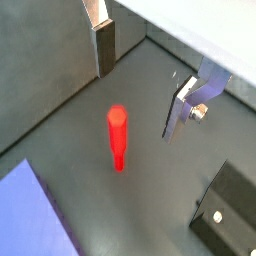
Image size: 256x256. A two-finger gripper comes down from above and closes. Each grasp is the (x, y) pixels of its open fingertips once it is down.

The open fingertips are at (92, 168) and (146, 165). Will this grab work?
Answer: No

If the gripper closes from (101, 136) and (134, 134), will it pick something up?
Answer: Yes

